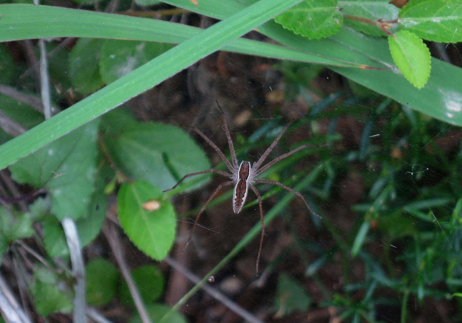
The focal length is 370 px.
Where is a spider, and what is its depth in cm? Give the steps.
Location: (243, 178)
Opposite edges: (183, 249), (313, 145)
Size in the image = sqrt((313 - 183)^2 + (249 - 145)^2) = 166 px
Real size: about 5.0 cm
Depth = focal length * real size / size in the image = 370 * 5.0 / 166 = 11.1 cm
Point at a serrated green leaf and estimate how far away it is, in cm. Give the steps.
Location: (154, 152)
Opposite edges: (102, 131), (209, 176)
Size in the image = sqrt((209 - 102)^2 + (176 - 131)^2) = 116 px
Real size: about 3.5 cm
Depth = focal length * real size / size in the image = 370 * 3.5 / 116 = 11.2 cm
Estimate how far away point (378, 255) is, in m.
0.12
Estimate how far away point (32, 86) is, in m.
0.11
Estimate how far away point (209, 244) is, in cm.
11.9
